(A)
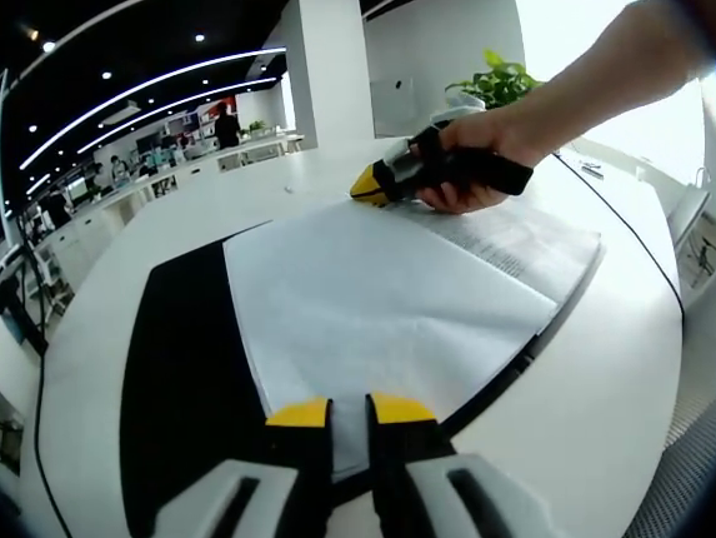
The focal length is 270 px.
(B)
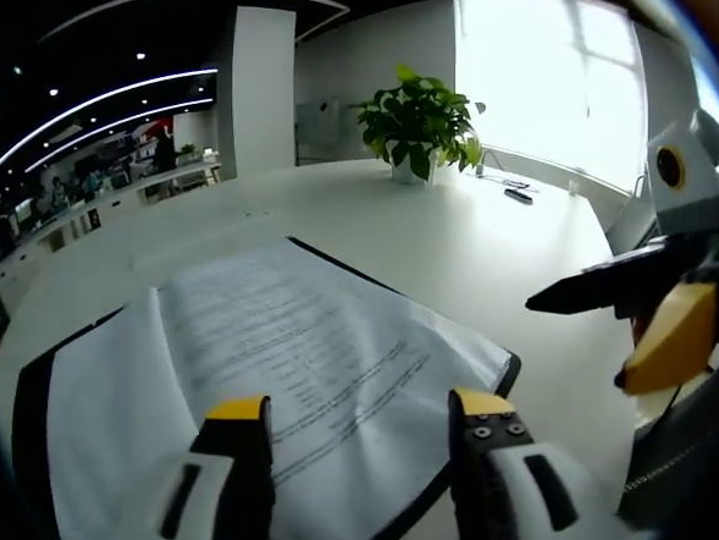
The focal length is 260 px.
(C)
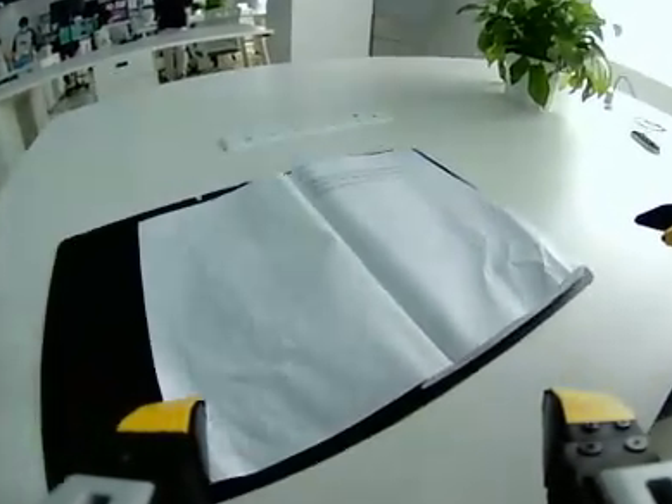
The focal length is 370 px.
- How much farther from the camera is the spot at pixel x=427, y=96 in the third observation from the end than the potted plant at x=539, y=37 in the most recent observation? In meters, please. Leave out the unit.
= 1.95
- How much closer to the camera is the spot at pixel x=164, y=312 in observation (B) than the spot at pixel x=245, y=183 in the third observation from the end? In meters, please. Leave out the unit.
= 0.41
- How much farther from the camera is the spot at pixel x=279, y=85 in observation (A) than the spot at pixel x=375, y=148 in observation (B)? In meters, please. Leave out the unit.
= 4.55
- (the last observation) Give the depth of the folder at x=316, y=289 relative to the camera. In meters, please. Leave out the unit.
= 0.29
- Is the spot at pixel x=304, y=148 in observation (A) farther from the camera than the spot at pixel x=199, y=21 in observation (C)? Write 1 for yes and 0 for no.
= 0
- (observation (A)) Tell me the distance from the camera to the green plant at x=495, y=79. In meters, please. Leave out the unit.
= 0.59
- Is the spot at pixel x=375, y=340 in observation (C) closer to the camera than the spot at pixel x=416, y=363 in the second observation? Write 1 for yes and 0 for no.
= 0
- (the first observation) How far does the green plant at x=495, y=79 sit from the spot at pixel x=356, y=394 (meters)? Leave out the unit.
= 0.93
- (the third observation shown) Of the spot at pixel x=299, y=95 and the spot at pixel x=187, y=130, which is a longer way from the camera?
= spot at pixel x=299, y=95
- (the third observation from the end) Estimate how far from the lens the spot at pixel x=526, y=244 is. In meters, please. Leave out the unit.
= 0.21
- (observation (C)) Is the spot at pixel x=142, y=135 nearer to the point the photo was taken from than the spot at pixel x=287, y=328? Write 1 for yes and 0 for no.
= 0
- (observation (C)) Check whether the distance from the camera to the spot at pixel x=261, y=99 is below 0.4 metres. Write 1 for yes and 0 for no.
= 0
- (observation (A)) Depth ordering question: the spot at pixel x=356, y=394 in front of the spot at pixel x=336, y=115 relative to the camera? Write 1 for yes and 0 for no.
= 1
